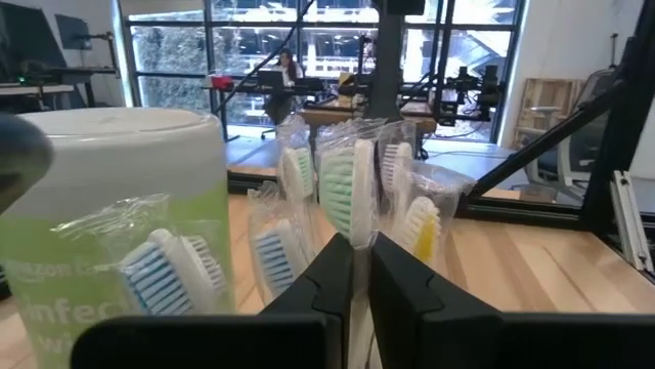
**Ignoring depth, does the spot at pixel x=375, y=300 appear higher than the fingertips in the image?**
No.

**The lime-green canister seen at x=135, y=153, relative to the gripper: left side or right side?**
Left, that's it.

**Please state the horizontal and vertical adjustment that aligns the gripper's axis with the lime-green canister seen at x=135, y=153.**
It's 0.086 m to the left and 0.024 m up in the gripper's frame.

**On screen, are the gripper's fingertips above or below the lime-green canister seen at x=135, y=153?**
The gripper's fingertips appear below the lime-green canister seen at x=135, y=153 in the photo.

